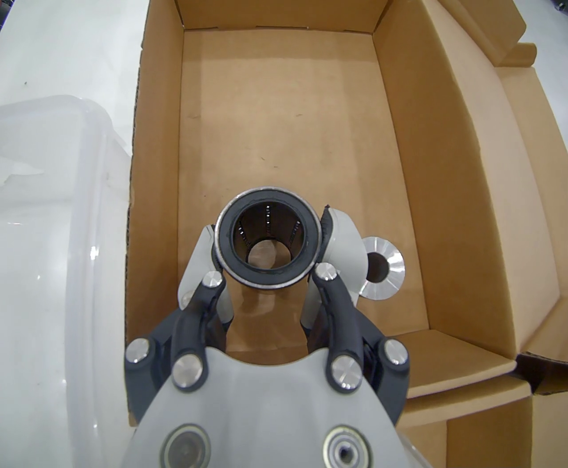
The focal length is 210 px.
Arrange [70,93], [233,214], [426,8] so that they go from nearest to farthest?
[233,214] < [426,8] < [70,93]

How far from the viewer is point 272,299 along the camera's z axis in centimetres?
16.7

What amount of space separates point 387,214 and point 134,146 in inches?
7.53

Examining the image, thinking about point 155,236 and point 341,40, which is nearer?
point 155,236

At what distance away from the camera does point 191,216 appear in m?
0.174

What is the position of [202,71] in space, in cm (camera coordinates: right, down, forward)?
(-7.0, -14.9, 19.9)

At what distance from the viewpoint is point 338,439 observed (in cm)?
4.5

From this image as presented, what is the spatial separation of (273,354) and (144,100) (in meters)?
0.192

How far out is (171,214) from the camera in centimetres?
15.8

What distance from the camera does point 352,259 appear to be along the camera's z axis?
0.098 metres

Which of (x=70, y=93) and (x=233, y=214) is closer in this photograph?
(x=233, y=214)

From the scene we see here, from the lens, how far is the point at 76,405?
6.5cm

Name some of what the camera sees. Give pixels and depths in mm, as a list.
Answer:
- silver flanged bushing (392, 266): 127 mm
- black cylindrical linear bearing (230, 262): 100 mm

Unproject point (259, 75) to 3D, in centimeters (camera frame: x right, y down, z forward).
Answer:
(-1.6, -14.7, 20.2)

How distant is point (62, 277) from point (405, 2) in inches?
14.83

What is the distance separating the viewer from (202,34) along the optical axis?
0.678 ft

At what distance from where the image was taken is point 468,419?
0.140 metres

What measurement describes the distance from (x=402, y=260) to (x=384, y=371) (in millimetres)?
83
